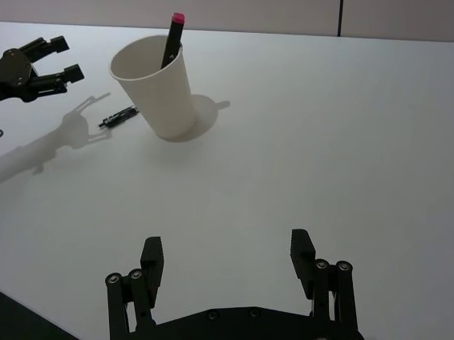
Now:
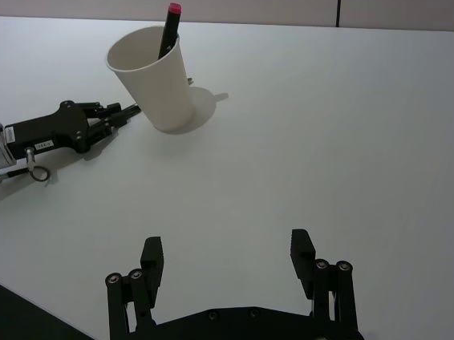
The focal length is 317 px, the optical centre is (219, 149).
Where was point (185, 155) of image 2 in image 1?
[187, 163]
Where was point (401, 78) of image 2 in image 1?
[402, 87]
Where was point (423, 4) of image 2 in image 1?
[424, 15]
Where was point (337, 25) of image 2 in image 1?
[338, 34]
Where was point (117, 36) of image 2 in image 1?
[120, 44]
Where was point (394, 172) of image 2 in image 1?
[395, 182]
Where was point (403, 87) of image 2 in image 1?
[404, 97]
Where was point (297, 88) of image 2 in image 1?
[299, 97]
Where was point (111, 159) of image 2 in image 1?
[113, 166]
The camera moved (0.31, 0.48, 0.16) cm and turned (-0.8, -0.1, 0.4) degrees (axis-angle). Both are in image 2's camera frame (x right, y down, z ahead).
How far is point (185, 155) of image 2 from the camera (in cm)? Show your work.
In image 1: (187, 163)
Lens distortion: small
With the camera's turn undone = (187, 163) rotated by (0.8, 0.1, -0.4) degrees = (188, 159)
Parallax in y = 159 − 155 = 4 px, too small to triangulate
Estimated depth ≈ 40.2 cm
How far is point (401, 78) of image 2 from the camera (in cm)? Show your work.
In image 1: (402, 87)
Lens distortion: small
With the camera's turn undone = (402, 87) rotated by (0.8, 0.1, -0.4) degrees = (403, 81)
Parallax in y = 81 − 78 = 3 px, too small to triangulate
Estimated depth ≈ 41.3 cm
